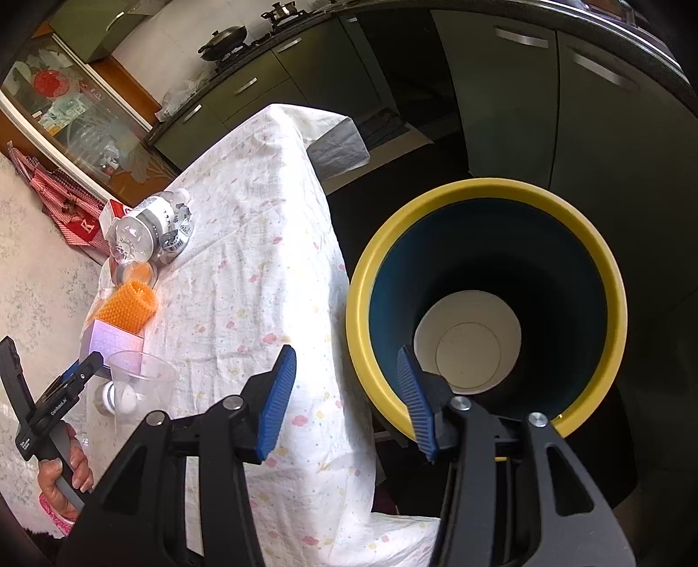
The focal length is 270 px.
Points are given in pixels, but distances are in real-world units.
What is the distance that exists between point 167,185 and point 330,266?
1.483 metres

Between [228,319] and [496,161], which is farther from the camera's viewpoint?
[496,161]

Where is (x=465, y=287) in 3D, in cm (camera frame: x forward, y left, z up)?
(31.6, -15.1, -0.2)

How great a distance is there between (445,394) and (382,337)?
155 mm

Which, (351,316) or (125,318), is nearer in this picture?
(351,316)

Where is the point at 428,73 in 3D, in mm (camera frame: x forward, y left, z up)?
(669, -283, 726)

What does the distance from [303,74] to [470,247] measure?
57.03 inches

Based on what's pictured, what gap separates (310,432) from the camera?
0.482 ft

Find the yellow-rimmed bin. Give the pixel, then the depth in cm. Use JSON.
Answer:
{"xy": [484, 305], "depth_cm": 30.3}

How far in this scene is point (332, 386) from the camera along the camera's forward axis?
180mm

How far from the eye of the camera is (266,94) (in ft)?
3.792

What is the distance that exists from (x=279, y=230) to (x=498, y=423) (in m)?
0.212

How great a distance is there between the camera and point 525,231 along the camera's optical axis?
214 mm

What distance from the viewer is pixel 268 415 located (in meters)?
0.077

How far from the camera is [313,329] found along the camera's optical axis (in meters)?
0.186

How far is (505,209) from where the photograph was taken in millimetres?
214

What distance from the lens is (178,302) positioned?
0.259 m

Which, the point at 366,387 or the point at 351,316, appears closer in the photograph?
the point at 366,387
